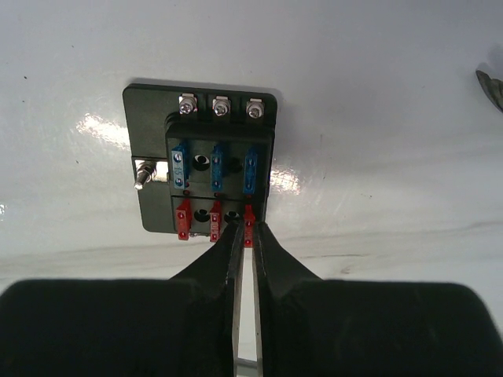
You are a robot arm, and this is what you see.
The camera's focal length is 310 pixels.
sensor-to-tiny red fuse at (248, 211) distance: 14.9 cm
